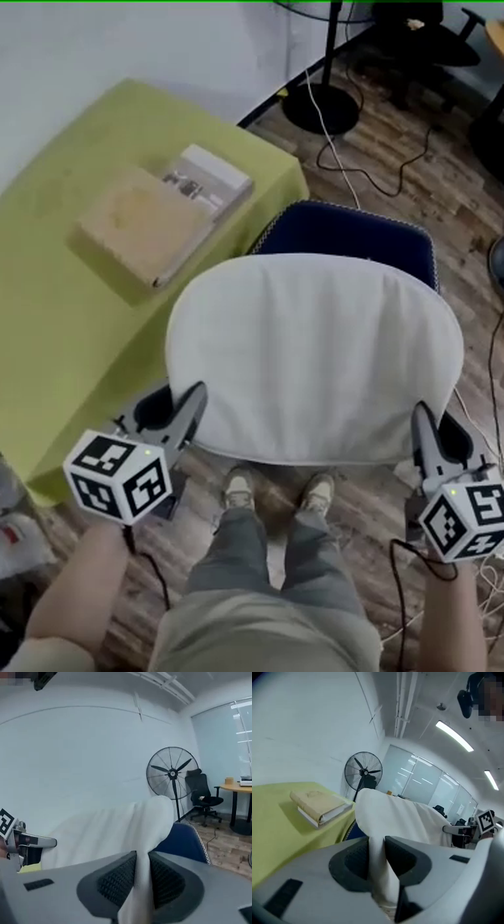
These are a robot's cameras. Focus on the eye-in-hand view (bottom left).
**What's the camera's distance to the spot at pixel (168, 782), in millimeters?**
1480 millimeters

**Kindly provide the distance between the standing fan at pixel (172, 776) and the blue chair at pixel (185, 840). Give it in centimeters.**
120.0 centimeters

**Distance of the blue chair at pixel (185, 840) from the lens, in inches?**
13.1 inches

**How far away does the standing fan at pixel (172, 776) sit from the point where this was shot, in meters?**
1.323 meters

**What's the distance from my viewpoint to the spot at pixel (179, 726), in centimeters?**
200.6 centimeters

